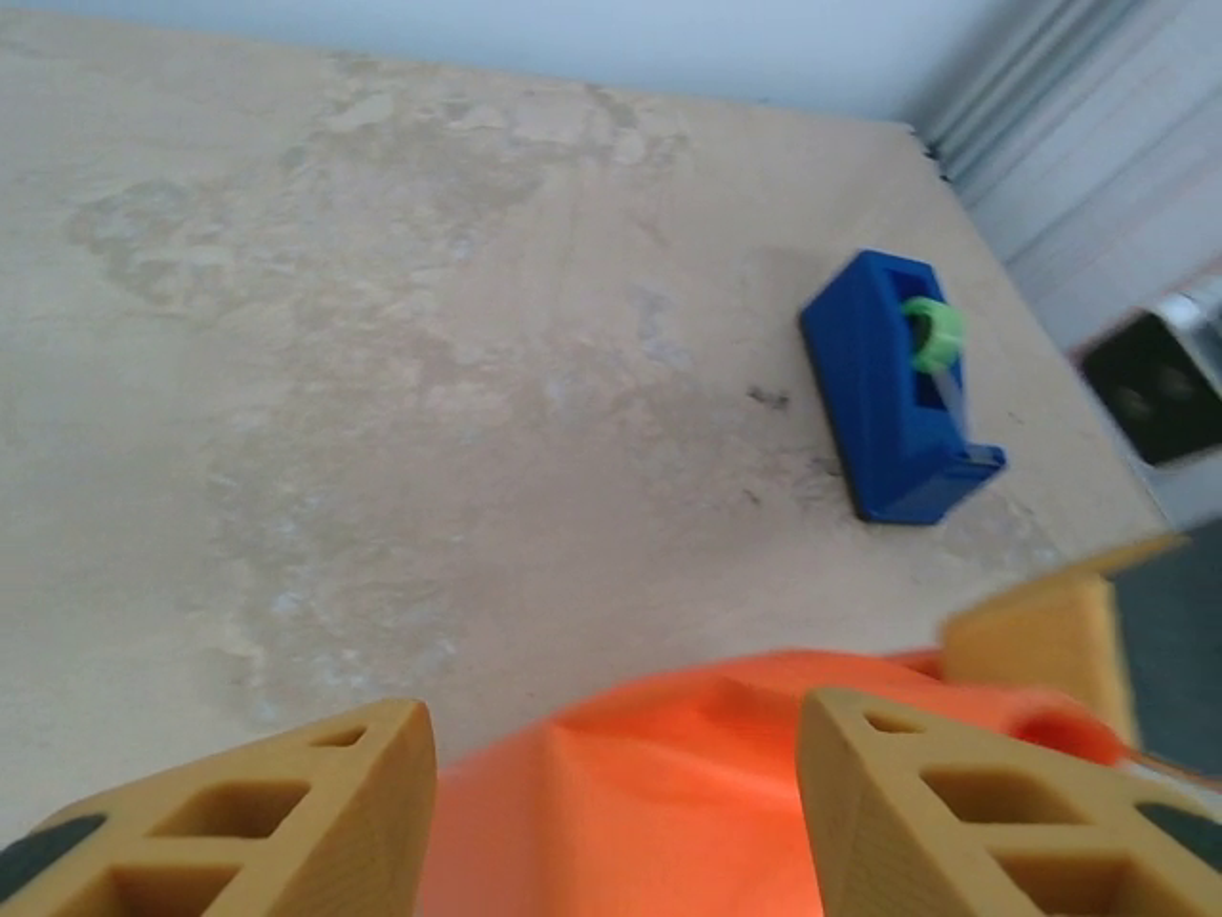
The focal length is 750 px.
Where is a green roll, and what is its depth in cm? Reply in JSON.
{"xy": [936, 323], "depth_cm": 41.5}
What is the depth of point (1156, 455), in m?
0.208
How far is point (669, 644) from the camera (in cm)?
34.0
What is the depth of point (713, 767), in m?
0.145
